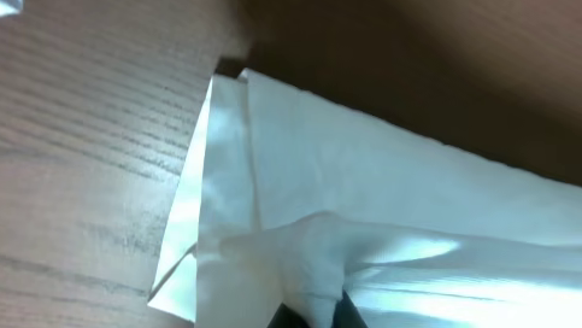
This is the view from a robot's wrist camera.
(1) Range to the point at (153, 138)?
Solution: Maybe 20.7 cm.
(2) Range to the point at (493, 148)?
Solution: Maybe 23.4 cm.
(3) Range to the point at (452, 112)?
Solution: Maybe 22.3 cm.
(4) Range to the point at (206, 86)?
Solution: Maybe 20.1 cm.
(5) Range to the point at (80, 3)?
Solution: Maybe 18.2 cm.
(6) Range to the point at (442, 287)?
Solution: Maybe 21.7 cm.
